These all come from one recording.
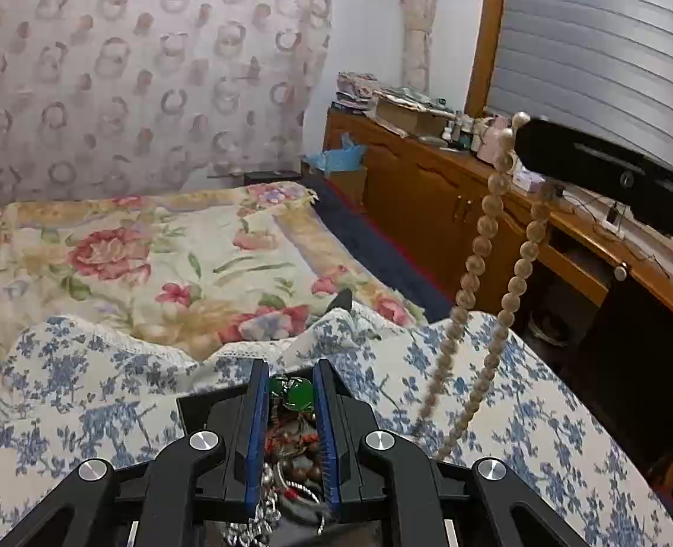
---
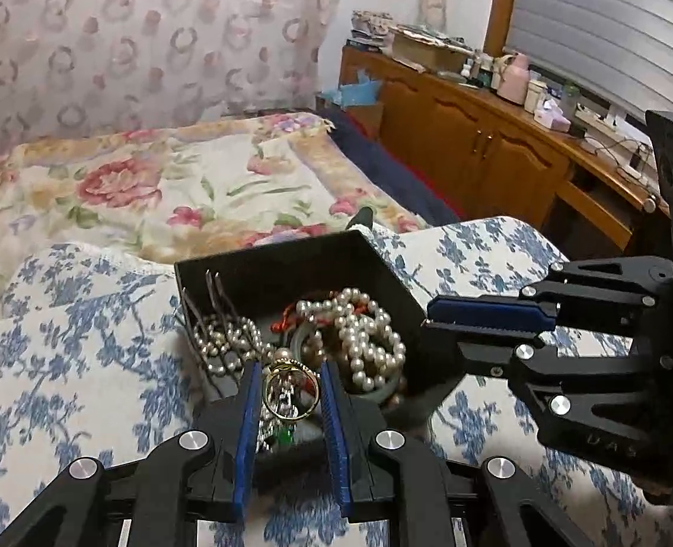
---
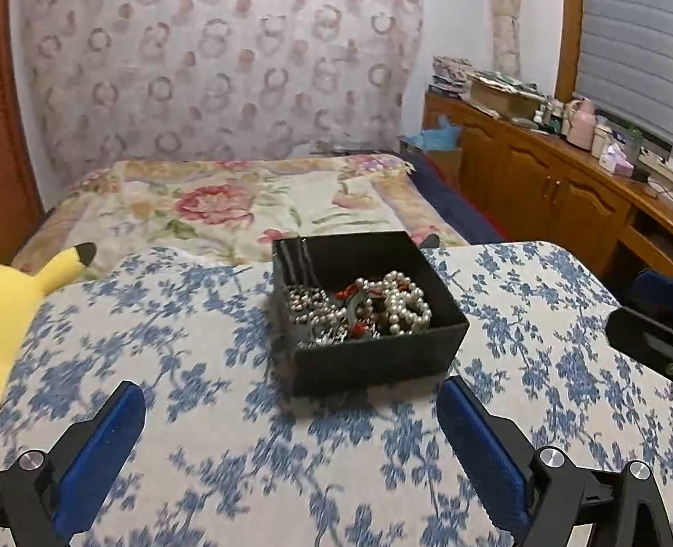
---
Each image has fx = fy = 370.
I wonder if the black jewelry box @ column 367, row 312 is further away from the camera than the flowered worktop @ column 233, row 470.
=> yes
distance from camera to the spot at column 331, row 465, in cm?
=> 21.5 cm
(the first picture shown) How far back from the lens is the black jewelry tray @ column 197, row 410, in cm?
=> 23.9 cm
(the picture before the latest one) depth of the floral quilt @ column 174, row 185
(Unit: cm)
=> 88.9 cm
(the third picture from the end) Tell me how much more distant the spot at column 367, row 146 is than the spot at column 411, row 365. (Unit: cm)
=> 155.4 cm
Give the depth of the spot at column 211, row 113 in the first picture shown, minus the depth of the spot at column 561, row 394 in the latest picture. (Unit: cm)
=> 152.0 cm
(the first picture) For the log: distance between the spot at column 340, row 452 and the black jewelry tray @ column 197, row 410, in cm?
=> 19.7 cm
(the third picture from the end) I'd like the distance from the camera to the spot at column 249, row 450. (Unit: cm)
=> 7.7 cm
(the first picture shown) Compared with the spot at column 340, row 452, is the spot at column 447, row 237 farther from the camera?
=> yes
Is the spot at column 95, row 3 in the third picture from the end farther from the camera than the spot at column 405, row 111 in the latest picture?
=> no
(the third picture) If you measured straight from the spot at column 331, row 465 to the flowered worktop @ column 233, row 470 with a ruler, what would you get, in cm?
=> 6.3 cm
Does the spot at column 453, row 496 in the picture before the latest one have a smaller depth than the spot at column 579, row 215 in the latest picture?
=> yes
